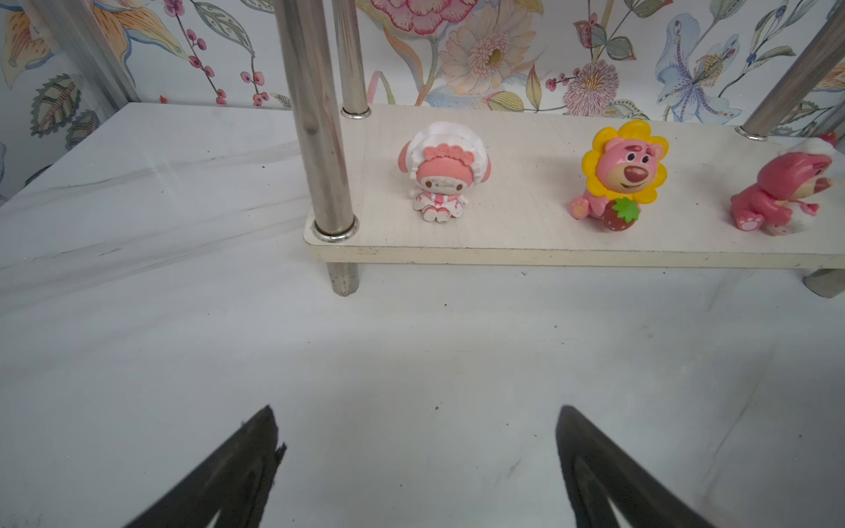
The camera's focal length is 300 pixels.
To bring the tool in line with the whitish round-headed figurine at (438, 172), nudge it right.
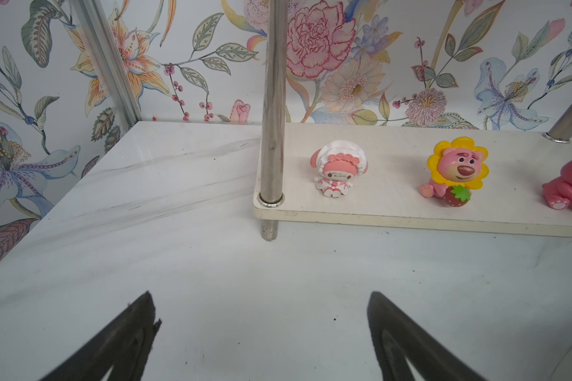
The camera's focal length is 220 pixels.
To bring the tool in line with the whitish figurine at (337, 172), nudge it right.
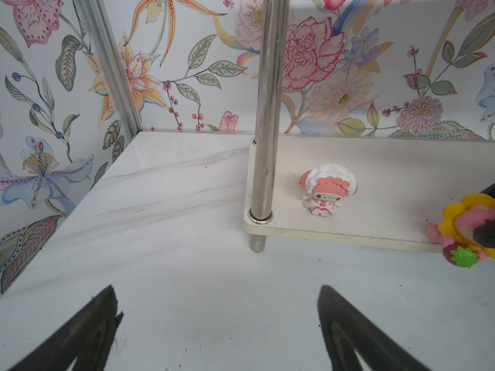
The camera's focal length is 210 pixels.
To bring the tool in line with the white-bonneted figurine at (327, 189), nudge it right.
